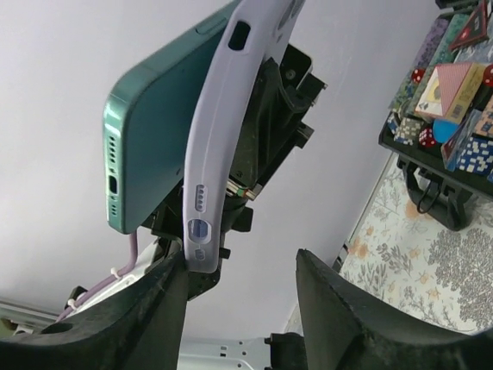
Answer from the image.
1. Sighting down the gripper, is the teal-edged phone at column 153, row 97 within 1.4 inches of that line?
no
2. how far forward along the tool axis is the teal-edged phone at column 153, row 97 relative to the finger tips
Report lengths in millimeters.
Something like 14 millimeters.
